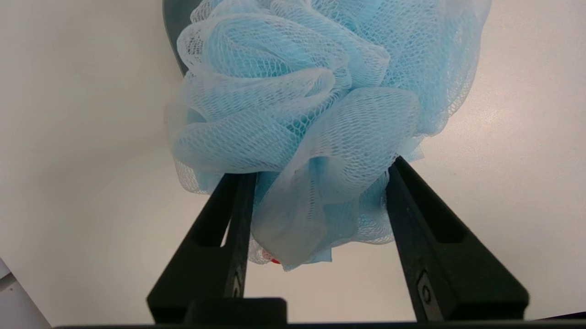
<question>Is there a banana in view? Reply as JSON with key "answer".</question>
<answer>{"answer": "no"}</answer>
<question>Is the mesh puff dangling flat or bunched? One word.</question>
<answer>Bunched</answer>
<question>Quick one: depth of point (39, 126)?</question>
<answer>About 23.5 cm.</answer>
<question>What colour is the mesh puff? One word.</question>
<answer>Blue</answer>
<question>Which is further off, point (54, 300) or point (353, 246)?</question>
<answer>Looks like point (54, 300).</answer>
<question>distance from camera to point (73, 193)?</question>
<answer>25.2 cm, roughly.</answer>
<question>From the camera, how far is the spot located at (175, 23)?</question>
<answer>It's roughly 18.8 cm from the lens.</answer>
